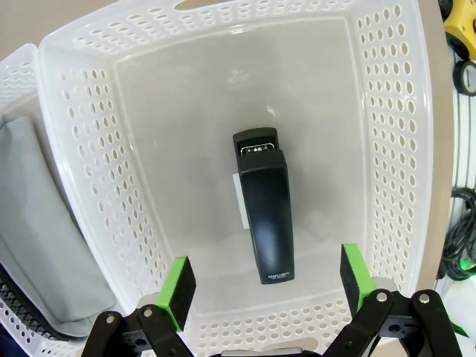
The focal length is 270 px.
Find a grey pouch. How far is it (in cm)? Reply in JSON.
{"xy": [36, 223], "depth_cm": 18.1}
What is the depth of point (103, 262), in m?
0.150
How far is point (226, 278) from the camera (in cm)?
24.4
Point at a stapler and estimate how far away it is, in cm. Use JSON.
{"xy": [266, 219], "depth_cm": 16.6}
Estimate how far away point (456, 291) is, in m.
0.419
